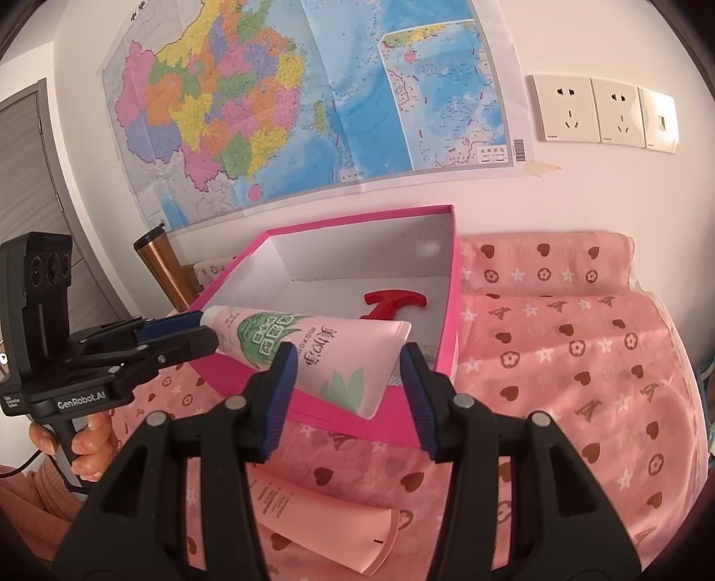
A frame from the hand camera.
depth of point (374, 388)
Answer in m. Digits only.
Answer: 0.111
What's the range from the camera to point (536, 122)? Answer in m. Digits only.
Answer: 0.226
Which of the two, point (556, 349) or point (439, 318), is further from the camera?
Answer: point (439, 318)
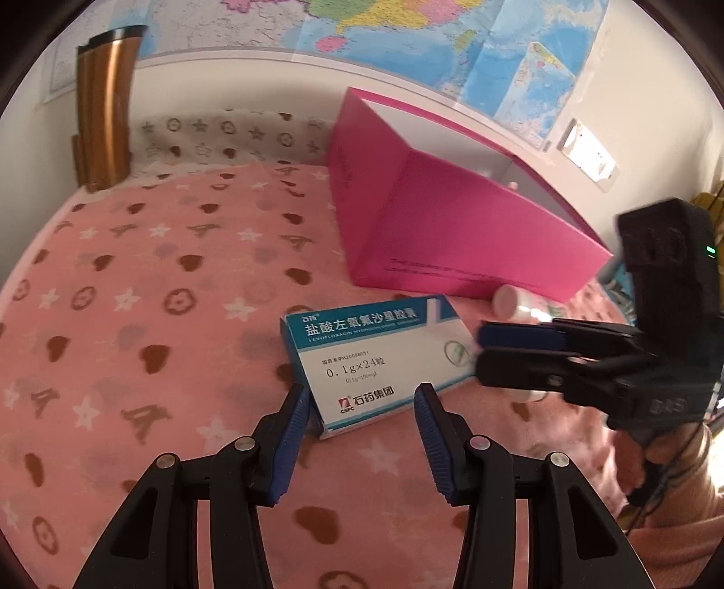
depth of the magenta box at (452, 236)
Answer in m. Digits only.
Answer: 0.175
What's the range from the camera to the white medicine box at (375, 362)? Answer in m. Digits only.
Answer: 0.138
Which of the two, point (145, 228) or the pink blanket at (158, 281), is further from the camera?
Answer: point (145, 228)
